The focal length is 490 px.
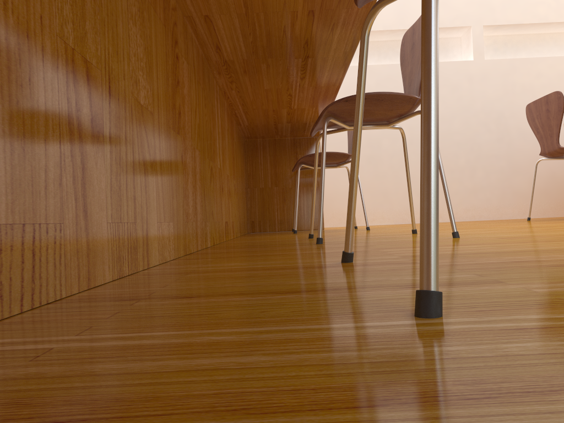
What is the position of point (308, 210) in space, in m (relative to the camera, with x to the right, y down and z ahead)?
(0.16, -0.01, 2.89)

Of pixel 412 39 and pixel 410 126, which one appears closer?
pixel 412 39

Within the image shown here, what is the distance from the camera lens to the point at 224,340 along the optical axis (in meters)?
0.27

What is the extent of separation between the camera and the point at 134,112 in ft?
2.39

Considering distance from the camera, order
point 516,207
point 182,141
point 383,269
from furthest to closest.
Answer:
point 516,207
point 182,141
point 383,269

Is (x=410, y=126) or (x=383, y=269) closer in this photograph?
(x=383, y=269)

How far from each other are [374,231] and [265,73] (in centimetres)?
88

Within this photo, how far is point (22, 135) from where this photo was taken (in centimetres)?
41

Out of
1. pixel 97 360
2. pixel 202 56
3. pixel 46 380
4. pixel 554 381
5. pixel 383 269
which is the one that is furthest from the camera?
pixel 202 56

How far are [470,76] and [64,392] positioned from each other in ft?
12.9

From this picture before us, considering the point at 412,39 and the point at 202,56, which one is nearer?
the point at 202,56

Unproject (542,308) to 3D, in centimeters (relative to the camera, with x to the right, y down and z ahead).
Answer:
(17, 6, 32)

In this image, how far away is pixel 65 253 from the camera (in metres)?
0.48

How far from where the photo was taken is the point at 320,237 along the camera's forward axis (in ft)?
4.21

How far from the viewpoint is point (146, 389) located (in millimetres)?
196

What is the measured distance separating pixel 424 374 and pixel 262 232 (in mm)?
2700

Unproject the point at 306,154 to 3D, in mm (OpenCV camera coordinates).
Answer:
(146, -339, 2901)

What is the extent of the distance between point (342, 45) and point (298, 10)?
0.28 m

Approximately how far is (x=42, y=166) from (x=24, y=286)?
0.11 metres

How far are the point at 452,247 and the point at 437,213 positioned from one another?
67 cm

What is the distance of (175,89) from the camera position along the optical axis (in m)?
1.02

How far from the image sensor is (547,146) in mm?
2754

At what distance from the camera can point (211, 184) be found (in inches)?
58.6
